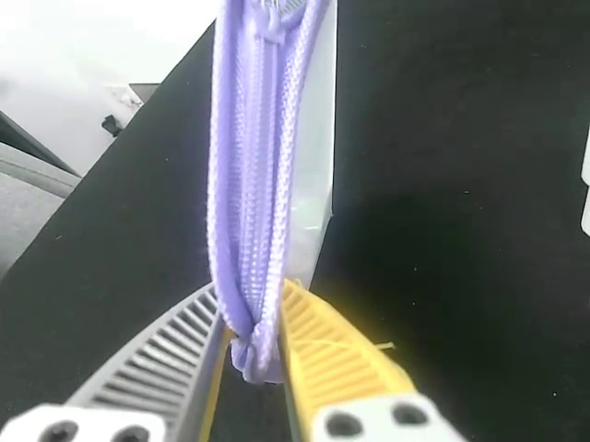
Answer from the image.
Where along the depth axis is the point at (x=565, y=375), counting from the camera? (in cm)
20 cm
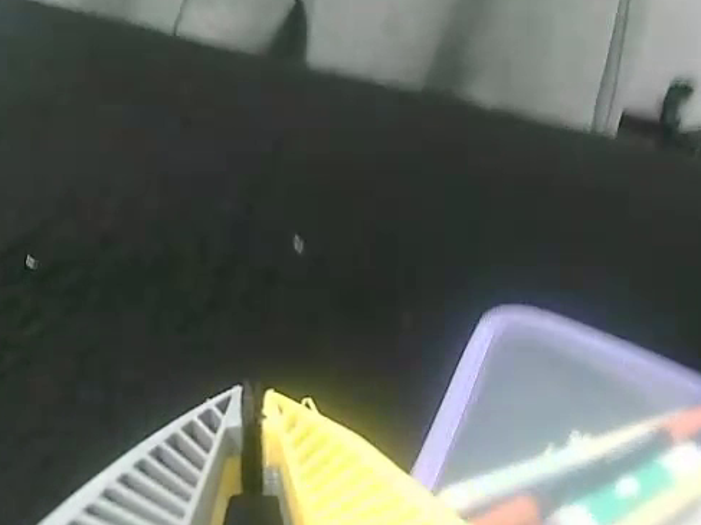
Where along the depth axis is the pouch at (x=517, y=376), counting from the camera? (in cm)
33 cm
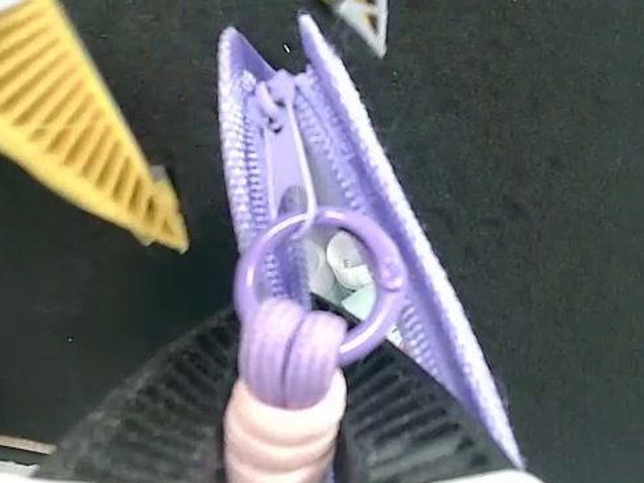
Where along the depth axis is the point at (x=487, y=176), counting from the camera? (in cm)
33 cm
